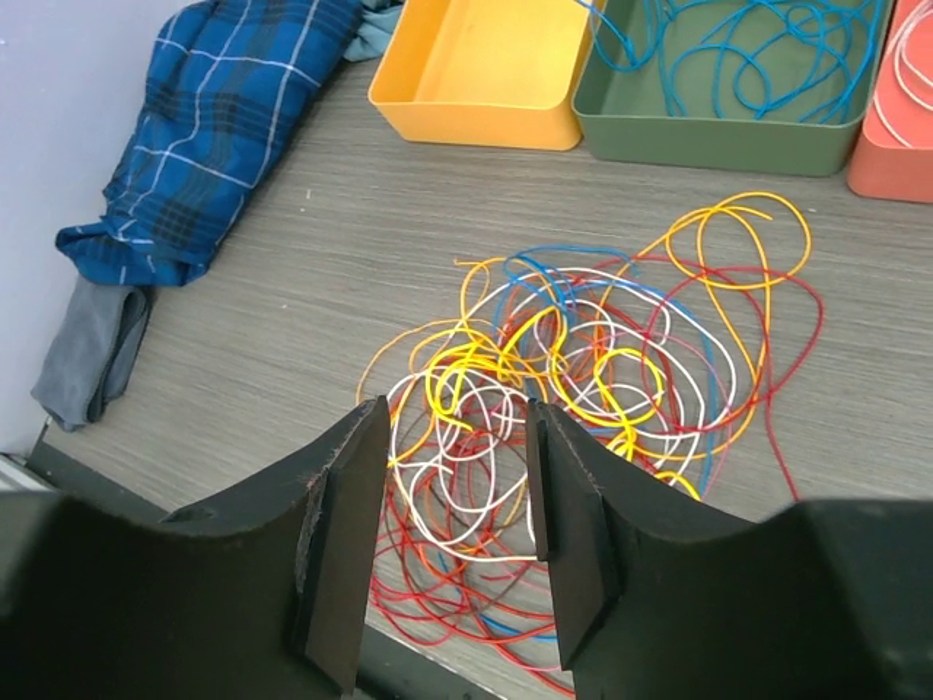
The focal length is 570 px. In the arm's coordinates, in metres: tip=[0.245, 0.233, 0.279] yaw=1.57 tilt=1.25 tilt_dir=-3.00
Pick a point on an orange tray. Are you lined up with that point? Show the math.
Orange tray: at (885, 171)
Where the gripper would land if lowered vertically: (627, 501)
Gap right in the image ≈ 0.174 m
Gap up in the image ≈ 0.181 m
Image right, in the arm's axes = (cos(yaw), sin(yaw)) = (cos(1.57), sin(1.57)) = (0.001, 1.000)
Image up, in the arm's axes = (-sin(yaw), cos(yaw)) = (-1.000, 0.001)
Move = gap right × image right + gap up × image up = 0.174 × (0.001, 1.000) + 0.181 × (-1.000, 0.001) = (-0.181, 0.174) m
Target = tip + move = (0.245, 0.233) + (-0.181, 0.174) = (0.064, 0.407) m
Distance to move = √((-0.181)² + 0.174²) = 0.251 m
Lined up (within 0.02 m)? 0.251 ≥ 0.02, so no
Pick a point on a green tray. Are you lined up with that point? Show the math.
Green tray: at (685, 139)
Where the gripper would land if lowered vertically: (627, 501)
Gap right in the image ≈ 0.068 m
Gap up in the image ≈ 0.232 m
Image right, in the arm's axes = (cos(yaw), sin(yaw)) = (cos(1.57), sin(1.57)) = (0.001, 1.000)
Image up, in the arm's axes = (-sin(yaw), cos(yaw)) = (-1.000, 0.001)
Move = gap right × image right + gap up × image up = 0.068 × (0.001, 1.000) + 0.232 × (-1.000, 0.001) = (-0.232, 0.068) m
Target = tip + move = (0.245, 0.233) + (-0.232, 0.068) = (0.013, 0.301) m
Distance to move = √((-0.232)² + 0.068²) = 0.242 m
Lined up (within 0.02 m)? 0.242 ≥ 0.02, so no
